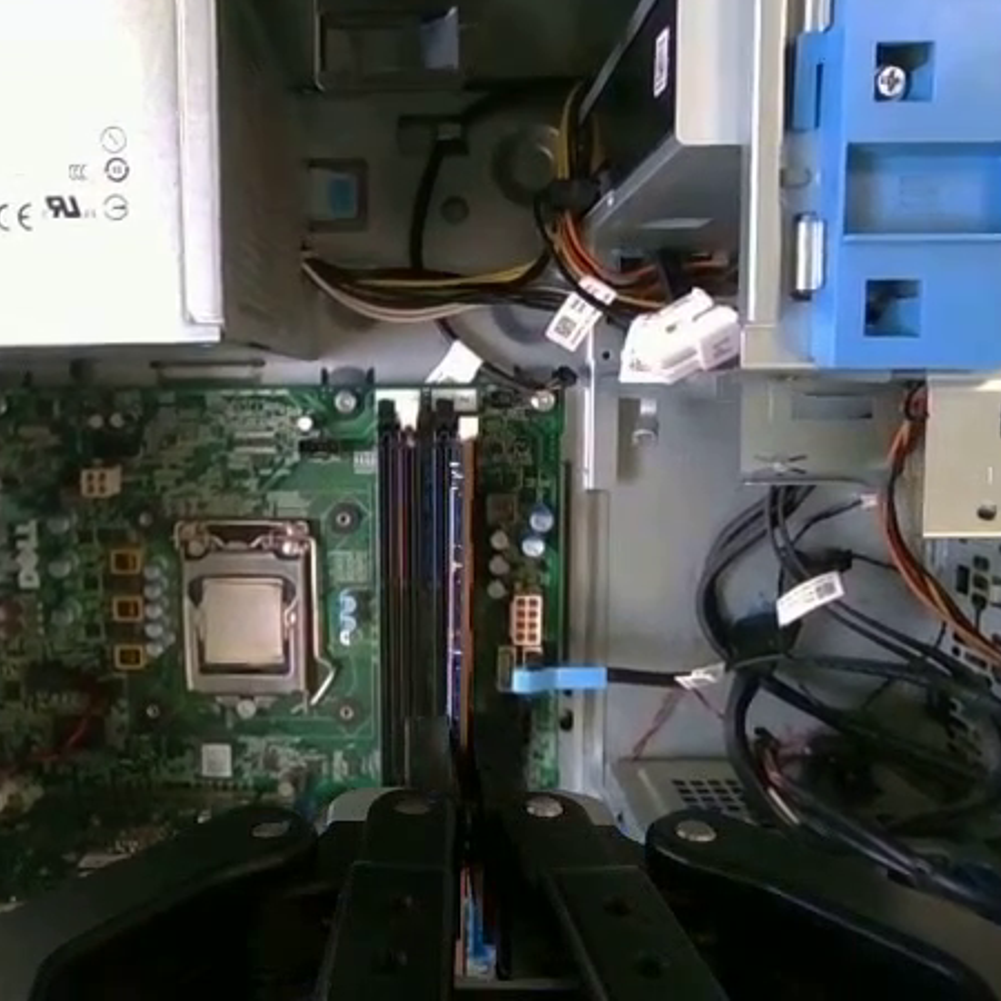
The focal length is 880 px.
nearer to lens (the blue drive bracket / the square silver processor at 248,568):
the blue drive bracket
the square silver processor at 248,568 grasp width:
0.050 m
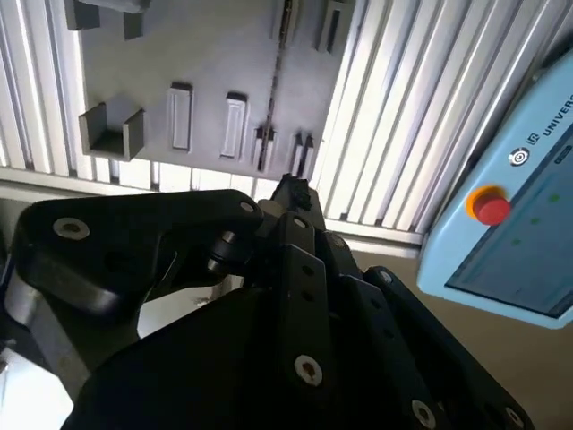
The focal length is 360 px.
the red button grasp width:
0.030 m
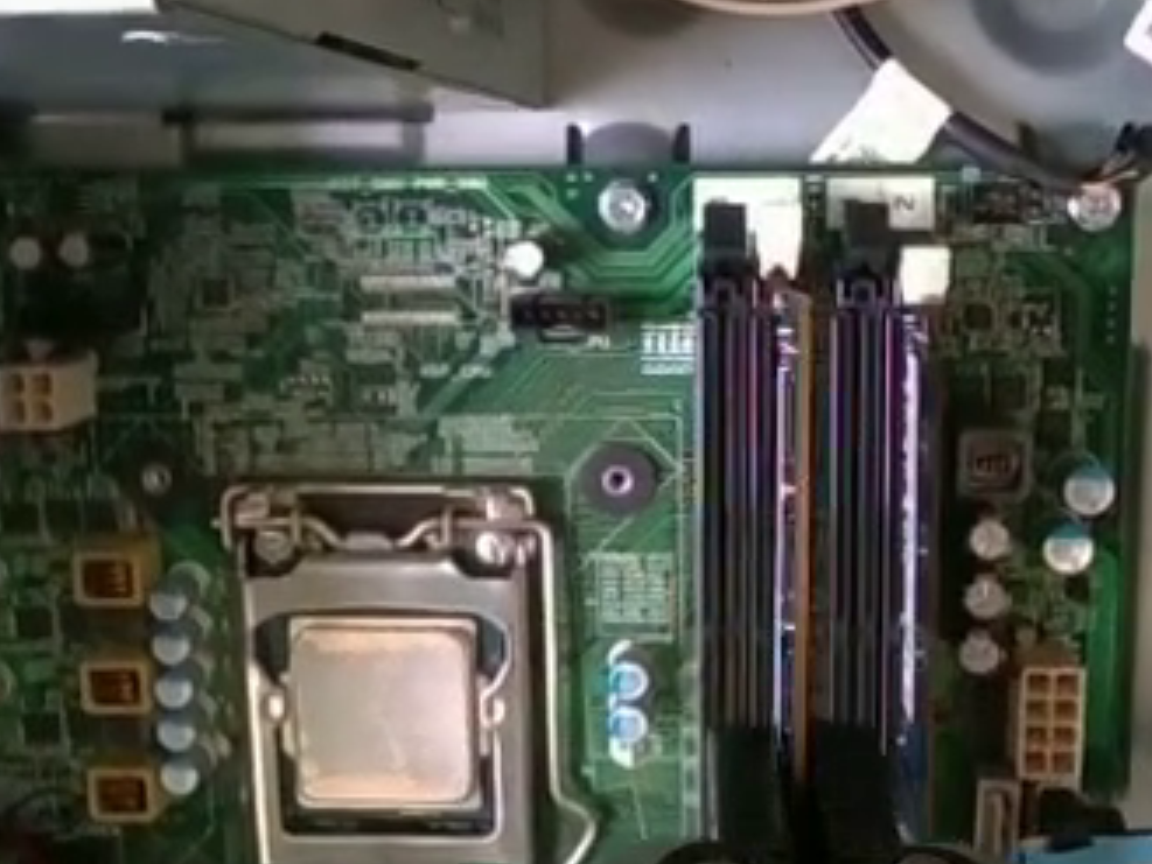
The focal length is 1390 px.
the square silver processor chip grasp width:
0.030 m
